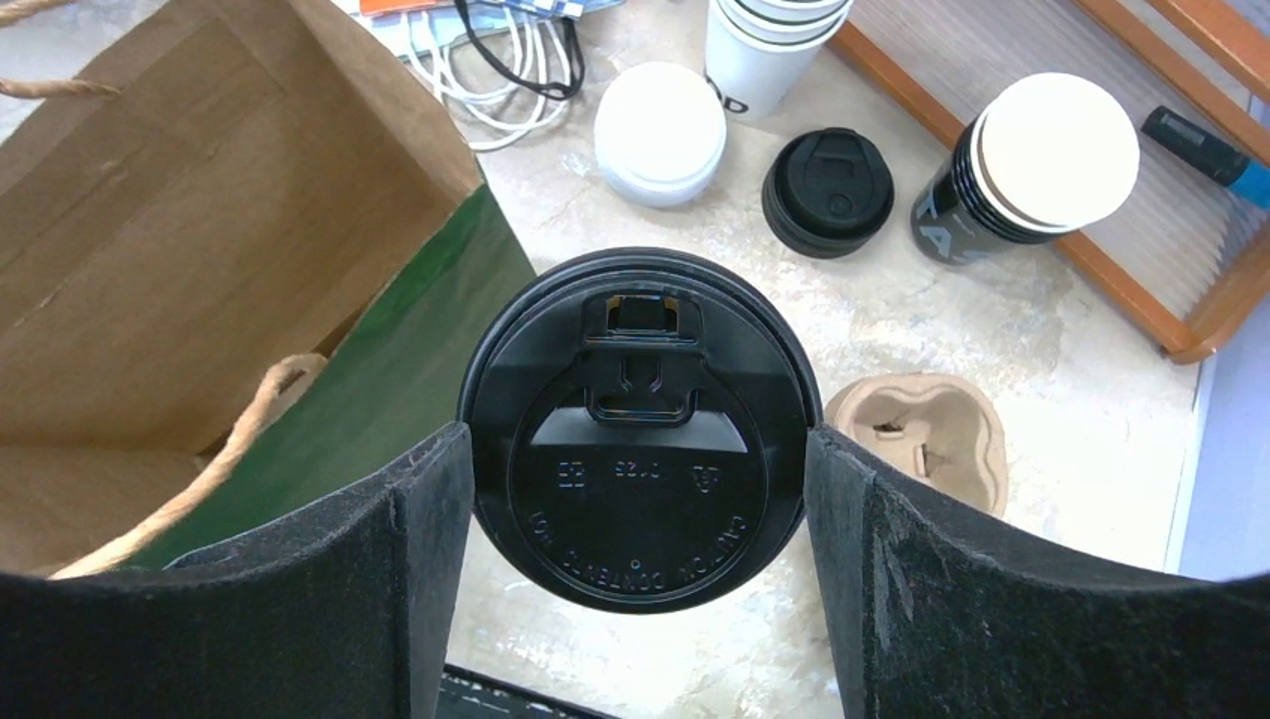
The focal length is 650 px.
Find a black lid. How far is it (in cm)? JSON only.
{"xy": [827, 186], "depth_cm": 44.4}
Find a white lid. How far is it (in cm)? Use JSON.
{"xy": [1061, 150], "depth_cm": 35.6}
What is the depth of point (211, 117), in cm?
24.4
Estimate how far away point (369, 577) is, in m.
0.089
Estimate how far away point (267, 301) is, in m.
0.340
